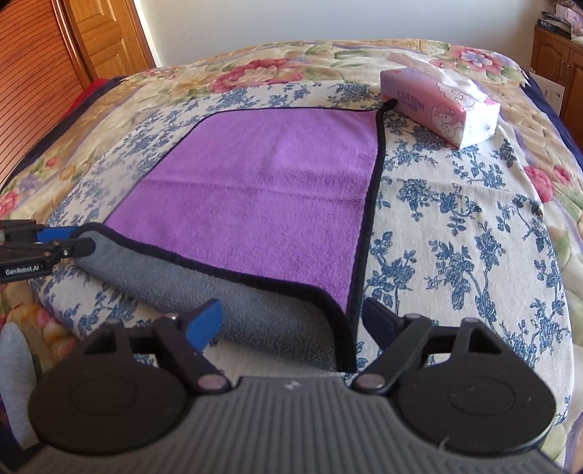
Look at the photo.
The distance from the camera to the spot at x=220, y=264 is 20.6 cm.
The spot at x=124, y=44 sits 117.4 cm from the camera.
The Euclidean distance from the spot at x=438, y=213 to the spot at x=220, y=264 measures 19.0 cm.
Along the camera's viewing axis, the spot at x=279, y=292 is 17.3 cm out.
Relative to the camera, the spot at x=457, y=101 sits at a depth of 23.6 cm.
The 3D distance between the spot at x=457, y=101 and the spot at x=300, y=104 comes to 24.1 cm.
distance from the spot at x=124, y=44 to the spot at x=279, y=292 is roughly 201.4 cm
